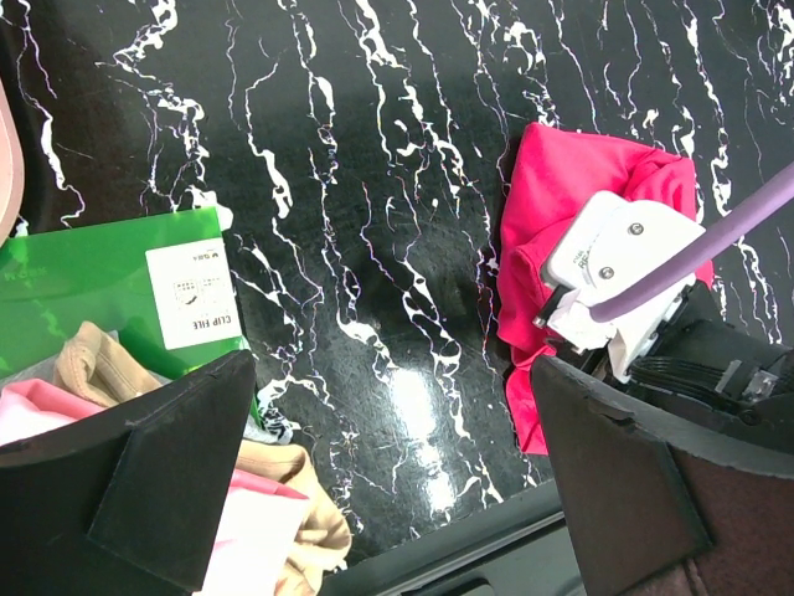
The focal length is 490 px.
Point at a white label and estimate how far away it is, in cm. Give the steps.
Position in the image: (191, 279)
Opposite edges: (183, 243), (203, 343)
Apparent size = sqrt((203 - 183)^2 + (343 - 243)^2) = 102 px
Real size ≈ 7.1 cm
Depth = focal length * real size / apparent size = 490 * 7.1 / 102 = 34.1 cm
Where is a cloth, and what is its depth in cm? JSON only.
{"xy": [563, 168], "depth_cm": 39.6}
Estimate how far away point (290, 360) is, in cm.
36.7
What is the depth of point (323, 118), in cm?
37.6
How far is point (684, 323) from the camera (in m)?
0.225
